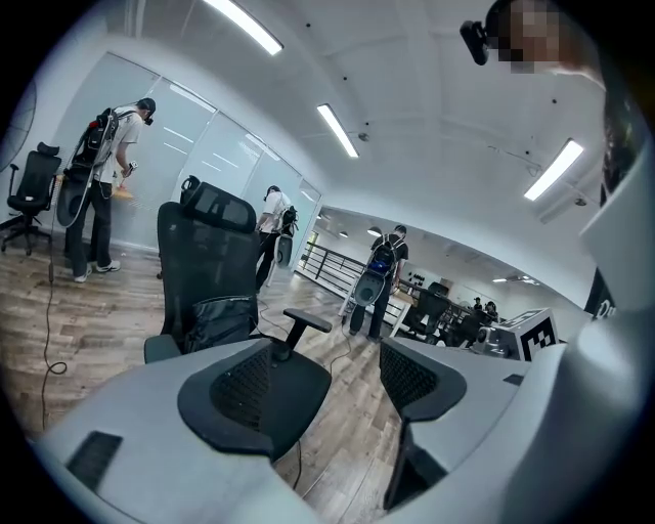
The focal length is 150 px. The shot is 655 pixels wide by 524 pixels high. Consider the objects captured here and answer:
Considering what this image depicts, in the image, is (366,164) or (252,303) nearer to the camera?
(252,303)

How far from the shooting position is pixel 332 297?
352.8 cm

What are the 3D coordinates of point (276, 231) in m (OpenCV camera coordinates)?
(-0.659, -0.391, 1.905)

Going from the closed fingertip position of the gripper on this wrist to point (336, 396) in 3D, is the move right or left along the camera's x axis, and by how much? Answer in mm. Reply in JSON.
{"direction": "right", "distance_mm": 52}

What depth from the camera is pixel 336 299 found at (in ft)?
11.488

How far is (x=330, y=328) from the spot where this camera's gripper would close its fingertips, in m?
0.590

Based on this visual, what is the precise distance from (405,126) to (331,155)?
2030 mm

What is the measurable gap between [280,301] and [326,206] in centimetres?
309.0

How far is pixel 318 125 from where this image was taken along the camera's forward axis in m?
2.644

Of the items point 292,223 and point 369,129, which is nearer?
point 292,223

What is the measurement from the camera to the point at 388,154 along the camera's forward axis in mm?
3028

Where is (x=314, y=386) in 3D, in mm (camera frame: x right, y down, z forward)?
(-53, 491, 511)

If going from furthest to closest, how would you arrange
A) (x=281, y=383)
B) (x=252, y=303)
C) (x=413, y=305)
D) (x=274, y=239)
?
(x=413, y=305), (x=274, y=239), (x=252, y=303), (x=281, y=383)

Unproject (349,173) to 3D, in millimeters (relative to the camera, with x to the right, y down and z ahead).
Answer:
(607, -2534, 4023)

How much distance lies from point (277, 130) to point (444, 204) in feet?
12.630

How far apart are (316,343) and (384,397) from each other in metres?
0.859

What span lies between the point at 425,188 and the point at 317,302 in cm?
348.1

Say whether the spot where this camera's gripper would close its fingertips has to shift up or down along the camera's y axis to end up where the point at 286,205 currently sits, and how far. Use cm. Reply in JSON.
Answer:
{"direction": "up", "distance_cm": 81.3}

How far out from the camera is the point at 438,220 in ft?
9.391

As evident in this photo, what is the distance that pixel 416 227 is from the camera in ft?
10.125

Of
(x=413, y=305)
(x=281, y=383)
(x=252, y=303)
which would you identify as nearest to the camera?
(x=281, y=383)

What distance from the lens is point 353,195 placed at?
390.9 centimetres

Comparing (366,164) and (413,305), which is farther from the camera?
(366,164)

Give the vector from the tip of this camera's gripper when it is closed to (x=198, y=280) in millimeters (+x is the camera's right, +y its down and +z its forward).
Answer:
(-529, 22, 399)

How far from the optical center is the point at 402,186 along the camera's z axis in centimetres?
329.7

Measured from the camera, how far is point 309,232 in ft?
14.436

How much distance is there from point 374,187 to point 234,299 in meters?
4.020
